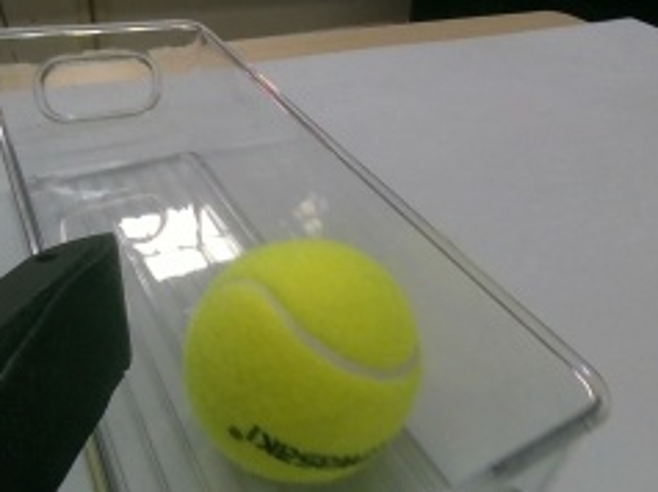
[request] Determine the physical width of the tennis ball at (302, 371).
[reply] 6.1 cm wide.
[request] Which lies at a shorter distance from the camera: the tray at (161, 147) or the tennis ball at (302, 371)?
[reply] Going with the tennis ball.
